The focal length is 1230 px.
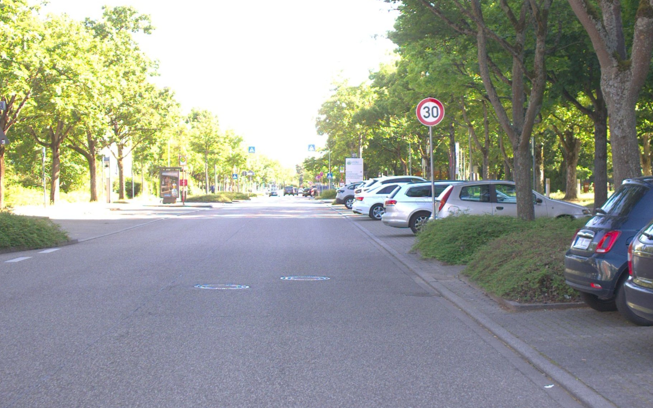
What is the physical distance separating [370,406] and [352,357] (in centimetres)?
244

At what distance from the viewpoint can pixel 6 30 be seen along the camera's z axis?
99.1ft

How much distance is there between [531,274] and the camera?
14814 mm

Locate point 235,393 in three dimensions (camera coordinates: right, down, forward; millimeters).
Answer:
(-652, 1356, 8850)

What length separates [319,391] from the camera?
29.4 feet

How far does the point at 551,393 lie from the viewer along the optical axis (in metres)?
9.07

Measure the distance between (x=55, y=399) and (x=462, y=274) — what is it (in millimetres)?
11778

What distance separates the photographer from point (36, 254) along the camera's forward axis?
25.5 meters

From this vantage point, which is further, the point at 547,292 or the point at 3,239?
the point at 3,239

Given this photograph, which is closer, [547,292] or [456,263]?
[547,292]

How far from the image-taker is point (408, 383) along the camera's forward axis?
9.38 meters

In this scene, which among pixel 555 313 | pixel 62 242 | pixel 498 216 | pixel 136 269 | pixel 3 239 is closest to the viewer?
pixel 555 313

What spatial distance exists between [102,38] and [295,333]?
40162 millimetres

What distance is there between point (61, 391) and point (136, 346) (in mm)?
2637

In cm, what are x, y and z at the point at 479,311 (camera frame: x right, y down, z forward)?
(180, 126, 1448)

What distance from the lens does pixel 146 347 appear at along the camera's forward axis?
1123cm

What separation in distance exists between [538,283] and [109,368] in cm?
639

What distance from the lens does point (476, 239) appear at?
71.9 feet

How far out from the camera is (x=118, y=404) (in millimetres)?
8378

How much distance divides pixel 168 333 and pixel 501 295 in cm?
499

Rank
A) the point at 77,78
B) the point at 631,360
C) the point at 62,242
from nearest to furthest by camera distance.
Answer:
the point at 631,360 < the point at 62,242 < the point at 77,78

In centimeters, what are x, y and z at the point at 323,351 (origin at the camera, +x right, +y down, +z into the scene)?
(-3, 133, 1122)

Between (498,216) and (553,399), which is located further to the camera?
(498,216)
